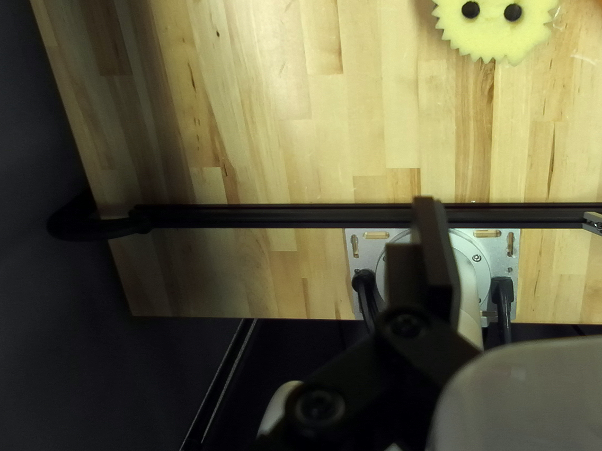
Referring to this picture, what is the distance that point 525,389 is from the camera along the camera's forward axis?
70 millimetres

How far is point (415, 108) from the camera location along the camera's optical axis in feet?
1.756

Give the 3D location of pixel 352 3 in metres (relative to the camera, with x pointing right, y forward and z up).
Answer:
(0.047, 0.502, 0.200)

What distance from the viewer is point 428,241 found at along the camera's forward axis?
0.119m

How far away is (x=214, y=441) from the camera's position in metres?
0.950

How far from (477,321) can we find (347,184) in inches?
7.86

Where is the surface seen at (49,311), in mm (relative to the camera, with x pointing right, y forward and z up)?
(-268, 645, -92)

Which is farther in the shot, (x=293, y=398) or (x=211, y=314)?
(x=211, y=314)

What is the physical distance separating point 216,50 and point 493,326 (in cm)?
42.0

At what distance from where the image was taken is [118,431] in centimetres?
76.3

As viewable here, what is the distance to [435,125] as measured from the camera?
1.767 feet

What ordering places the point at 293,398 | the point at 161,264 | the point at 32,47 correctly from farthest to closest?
the point at 161,264 > the point at 32,47 > the point at 293,398

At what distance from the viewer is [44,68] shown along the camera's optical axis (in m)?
0.624

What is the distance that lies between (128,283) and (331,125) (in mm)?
335

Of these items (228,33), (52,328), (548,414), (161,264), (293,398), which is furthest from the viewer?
(161,264)

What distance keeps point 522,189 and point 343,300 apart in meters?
0.243

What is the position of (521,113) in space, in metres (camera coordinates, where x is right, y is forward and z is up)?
(0.209, 0.513, 0.107)

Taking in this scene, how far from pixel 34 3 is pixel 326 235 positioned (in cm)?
36.2

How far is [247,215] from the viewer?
620mm

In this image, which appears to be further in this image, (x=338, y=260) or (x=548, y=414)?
(x=338, y=260)

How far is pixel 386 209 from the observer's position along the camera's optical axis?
0.590 m

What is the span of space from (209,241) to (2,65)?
263 mm

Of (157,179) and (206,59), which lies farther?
(157,179)
